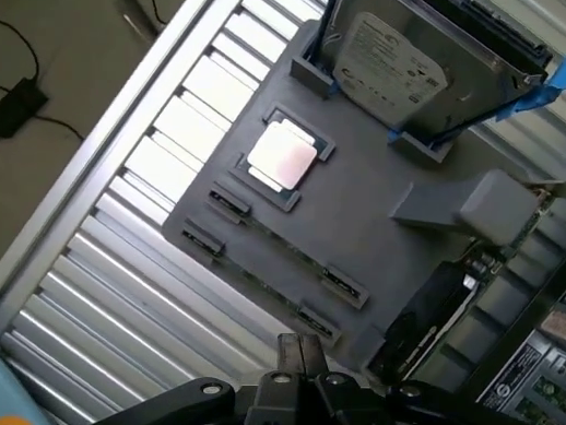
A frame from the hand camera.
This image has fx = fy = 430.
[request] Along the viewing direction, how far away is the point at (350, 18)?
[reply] approximately 0.230 m
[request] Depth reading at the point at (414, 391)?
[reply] approximately 0.103 m
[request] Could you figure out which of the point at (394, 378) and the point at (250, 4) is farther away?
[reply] the point at (250, 4)
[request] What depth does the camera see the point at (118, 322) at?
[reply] approximately 0.344 m
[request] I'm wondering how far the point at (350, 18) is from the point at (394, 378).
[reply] approximately 0.215 m
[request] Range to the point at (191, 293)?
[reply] approximately 0.345 m
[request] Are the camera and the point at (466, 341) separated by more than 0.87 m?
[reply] no
